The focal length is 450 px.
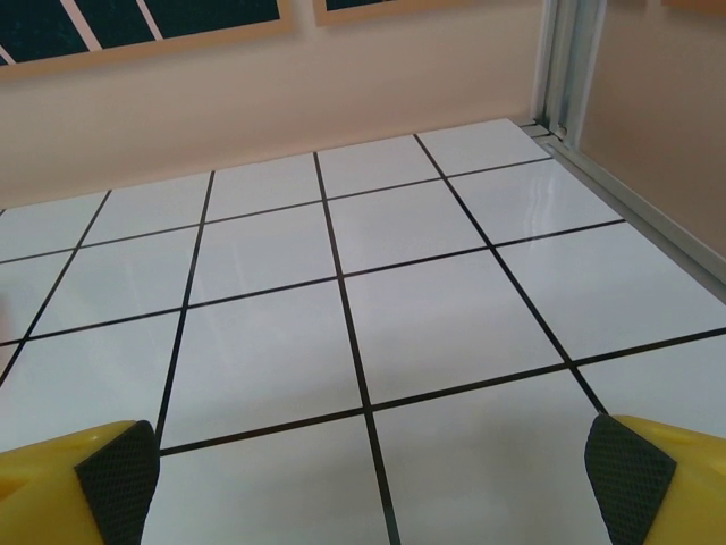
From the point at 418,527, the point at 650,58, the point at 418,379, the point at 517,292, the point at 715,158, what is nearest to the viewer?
the point at 418,527

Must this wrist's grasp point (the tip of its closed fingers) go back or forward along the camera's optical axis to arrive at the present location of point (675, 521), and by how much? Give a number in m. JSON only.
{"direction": "back", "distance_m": 0.025}

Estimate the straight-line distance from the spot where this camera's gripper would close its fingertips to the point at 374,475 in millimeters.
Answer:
105

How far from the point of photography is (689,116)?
0.324m

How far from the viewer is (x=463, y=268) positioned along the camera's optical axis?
281 mm

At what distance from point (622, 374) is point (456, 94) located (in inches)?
13.61

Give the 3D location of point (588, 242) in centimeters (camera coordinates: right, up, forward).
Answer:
(14.5, 2.2, 28.6)

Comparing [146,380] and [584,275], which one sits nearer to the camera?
[146,380]

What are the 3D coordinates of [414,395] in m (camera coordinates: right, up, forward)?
(0.025, -0.056, 0.214)

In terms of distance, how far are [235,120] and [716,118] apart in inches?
15.49

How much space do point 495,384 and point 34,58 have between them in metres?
0.450

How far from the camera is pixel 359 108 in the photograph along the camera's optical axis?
45.2 centimetres

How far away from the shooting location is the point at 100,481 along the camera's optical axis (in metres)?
0.075

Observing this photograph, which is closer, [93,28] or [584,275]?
[584,275]

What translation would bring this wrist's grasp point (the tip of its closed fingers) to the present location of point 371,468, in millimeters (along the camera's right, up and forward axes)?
(2, -46, 95)

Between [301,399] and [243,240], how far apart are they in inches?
6.12

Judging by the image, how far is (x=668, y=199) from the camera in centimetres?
35.5

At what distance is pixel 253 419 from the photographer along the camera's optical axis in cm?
21.4

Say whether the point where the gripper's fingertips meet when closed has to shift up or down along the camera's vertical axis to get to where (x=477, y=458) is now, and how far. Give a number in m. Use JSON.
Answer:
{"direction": "down", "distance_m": 0.041}

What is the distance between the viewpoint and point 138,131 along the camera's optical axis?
0.428 metres

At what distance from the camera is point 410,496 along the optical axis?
0.583 ft

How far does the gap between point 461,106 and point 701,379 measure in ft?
1.155

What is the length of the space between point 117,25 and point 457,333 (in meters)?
0.382

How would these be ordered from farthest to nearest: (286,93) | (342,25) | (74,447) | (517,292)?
1. (286,93)
2. (342,25)
3. (517,292)
4. (74,447)

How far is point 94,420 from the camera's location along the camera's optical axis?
22.3 cm

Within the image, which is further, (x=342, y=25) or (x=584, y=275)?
(x=342, y=25)

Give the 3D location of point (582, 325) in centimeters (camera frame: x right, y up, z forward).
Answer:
(11.6, -2.5, 23.5)
